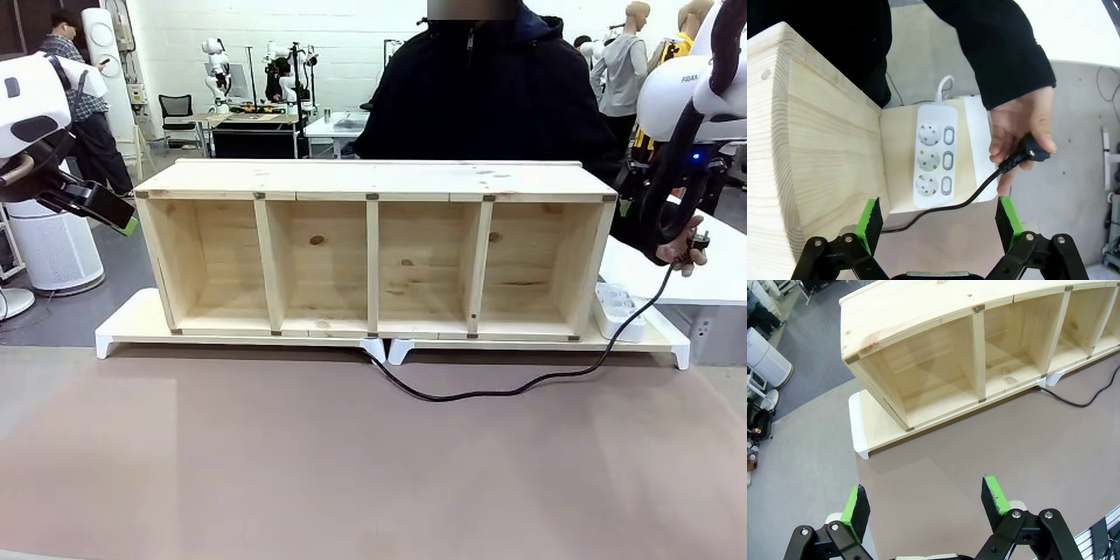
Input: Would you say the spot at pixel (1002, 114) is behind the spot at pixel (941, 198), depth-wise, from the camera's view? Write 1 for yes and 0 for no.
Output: 0
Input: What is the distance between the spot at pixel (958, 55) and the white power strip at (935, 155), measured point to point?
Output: Straight line: 48.2 inches.
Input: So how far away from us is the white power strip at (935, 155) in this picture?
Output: Maybe 13.8 inches.
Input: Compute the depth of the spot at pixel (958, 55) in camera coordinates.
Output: 54.4 inches.
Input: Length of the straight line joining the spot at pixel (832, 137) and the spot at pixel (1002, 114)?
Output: Straight line: 8.0 inches.
